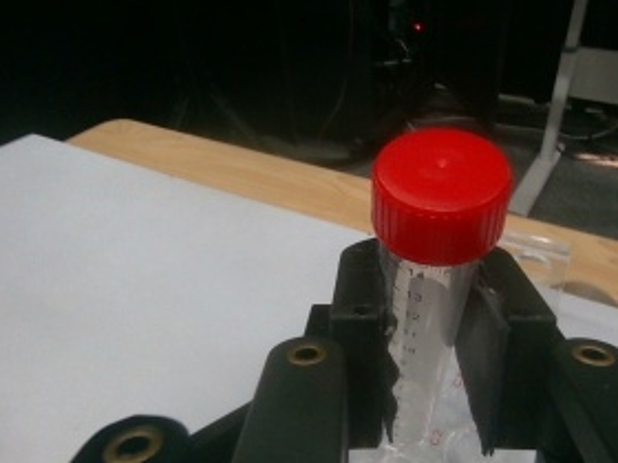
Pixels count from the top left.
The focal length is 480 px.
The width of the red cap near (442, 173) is 1.6 cm.
